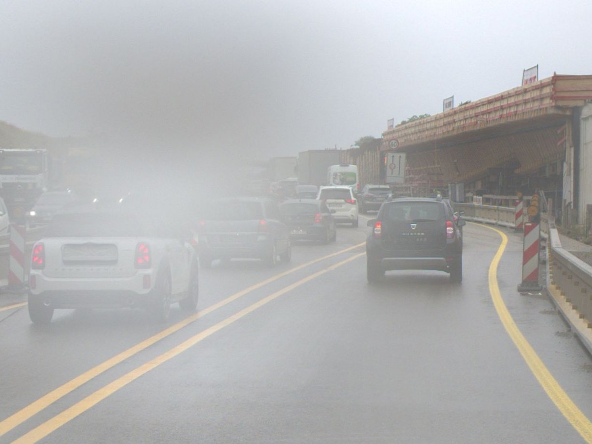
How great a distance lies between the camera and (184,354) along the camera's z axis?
56.2 ft

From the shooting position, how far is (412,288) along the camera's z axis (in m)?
29.1

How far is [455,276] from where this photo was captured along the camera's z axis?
29.1 m

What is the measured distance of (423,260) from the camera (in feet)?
99.0

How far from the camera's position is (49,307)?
2056 centimetres

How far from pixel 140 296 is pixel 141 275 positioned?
0.89ft

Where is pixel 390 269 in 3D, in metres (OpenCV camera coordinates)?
(1.73, 0.87, 30.33)

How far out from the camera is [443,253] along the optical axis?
96.0ft

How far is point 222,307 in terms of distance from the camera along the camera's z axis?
2451cm

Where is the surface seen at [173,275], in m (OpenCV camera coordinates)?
(-1.54, 0.66, 20.74)

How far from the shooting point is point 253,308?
23861mm

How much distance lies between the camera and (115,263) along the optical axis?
2065 centimetres

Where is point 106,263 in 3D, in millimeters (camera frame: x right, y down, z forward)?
(-2363, 515, 20620)
